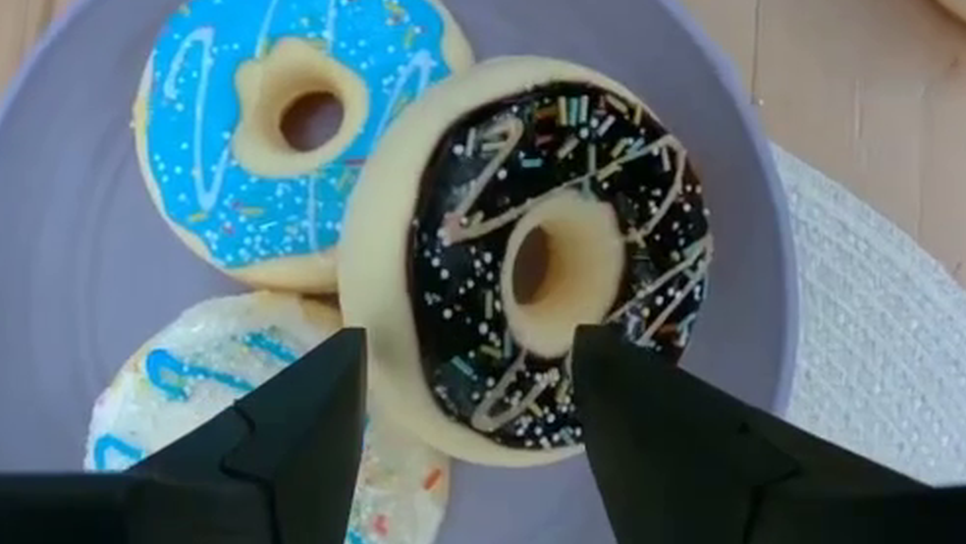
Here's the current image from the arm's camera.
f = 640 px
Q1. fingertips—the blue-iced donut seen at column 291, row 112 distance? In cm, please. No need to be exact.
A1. 8 cm from the fingertips.

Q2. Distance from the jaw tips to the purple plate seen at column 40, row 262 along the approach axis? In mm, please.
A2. Still 53 mm.

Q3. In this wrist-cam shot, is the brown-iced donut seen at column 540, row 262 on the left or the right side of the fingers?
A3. The brown-iced donut seen at column 540, row 262? right.

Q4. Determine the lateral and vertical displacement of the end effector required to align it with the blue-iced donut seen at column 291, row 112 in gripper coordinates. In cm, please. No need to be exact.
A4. In the tool frame, pointing the fingers straight at the blue-iced donut seen at column 291, row 112 calls for a shift of 4 cm left and 3 cm up.

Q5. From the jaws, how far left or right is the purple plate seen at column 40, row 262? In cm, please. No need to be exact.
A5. For the purple plate seen at column 40, row 262: 11 cm left.

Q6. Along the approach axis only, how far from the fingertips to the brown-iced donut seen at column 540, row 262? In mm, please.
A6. 23 mm or so.

